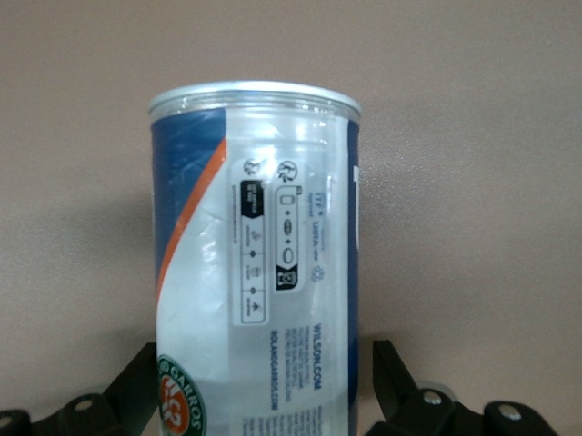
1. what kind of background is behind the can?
plain beige-brown surface
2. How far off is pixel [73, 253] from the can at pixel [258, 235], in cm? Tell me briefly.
Roughly 11.9 centimeters.
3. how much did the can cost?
can't tell from the photo
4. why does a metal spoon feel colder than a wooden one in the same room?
Metal conducts heat away from your hand faster than wood does.
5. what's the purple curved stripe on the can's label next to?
stripe is orange, not purple; it's between blue and white
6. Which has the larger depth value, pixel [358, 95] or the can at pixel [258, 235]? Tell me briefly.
Pixel [358, 95] is the more distant one.
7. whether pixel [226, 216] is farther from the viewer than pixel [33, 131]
no
